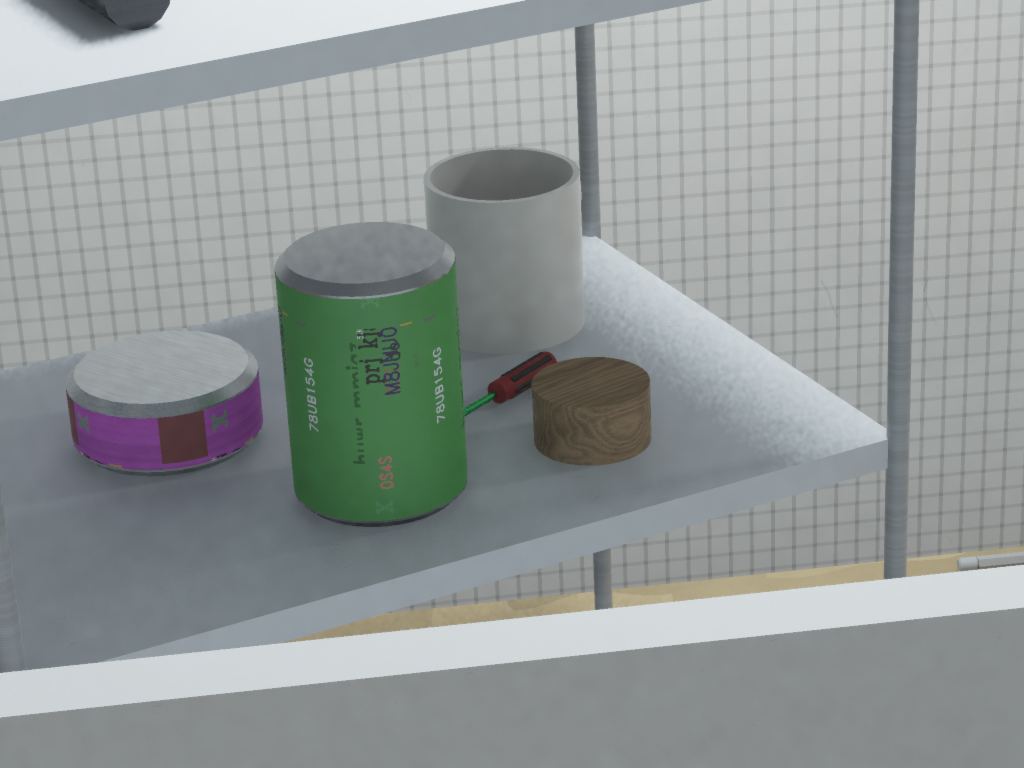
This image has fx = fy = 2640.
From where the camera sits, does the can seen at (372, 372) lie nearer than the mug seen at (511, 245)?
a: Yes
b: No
a
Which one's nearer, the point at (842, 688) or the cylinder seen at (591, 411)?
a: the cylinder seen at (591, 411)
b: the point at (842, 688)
b
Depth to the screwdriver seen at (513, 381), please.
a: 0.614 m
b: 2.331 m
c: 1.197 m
c
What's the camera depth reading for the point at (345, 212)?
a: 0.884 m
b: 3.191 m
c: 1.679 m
c
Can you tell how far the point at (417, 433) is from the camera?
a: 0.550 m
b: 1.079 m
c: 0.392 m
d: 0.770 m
b
